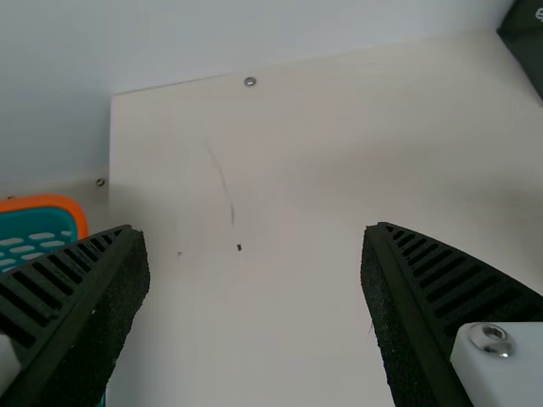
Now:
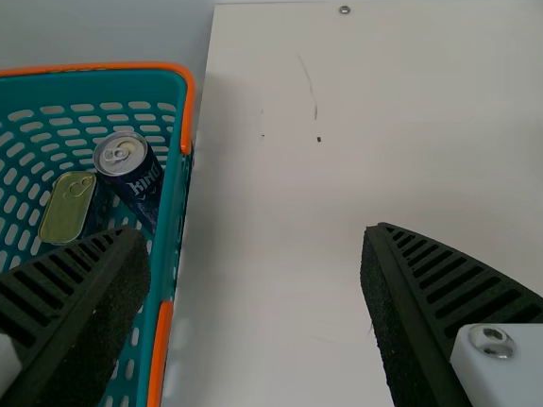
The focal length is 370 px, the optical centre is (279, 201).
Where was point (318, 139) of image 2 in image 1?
[239, 248]
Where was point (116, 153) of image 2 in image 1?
hidden
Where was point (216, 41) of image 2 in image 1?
[117, 141]
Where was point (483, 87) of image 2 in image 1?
[404, 151]
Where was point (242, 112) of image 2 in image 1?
[153, 228]
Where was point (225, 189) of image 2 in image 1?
[145, 328]
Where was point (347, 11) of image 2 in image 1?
[253, 83]
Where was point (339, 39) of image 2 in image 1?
[248, 117]
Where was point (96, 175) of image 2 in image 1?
hidden
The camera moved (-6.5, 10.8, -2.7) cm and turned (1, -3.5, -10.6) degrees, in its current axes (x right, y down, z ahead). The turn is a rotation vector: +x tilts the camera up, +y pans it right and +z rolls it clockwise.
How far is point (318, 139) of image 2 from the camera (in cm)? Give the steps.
Same point in image 1: (239, 248)
Lens distortion: small
Corrected for the turn = (239, 248) rotated by (-1, 3.5, 10.6) degrees = (253, 248)
Shift in y = 248 − 139 = 109 px
Pixels from centre = 248 − 201 = 47 px
Depth = (focal length × move down − pixels from centre × move ahead) ÷ shift = (370 × 10.8 − 47 × (-2.7)) ÷ 109 = (3996 − (-126.9)) ÷ 109 = 4122.9 ÷ 109 = 37.8 cm
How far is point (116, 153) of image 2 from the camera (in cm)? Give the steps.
Same point in image 1: hidden, so can't triangulate
Estimated depth ≈ 36.7 cm
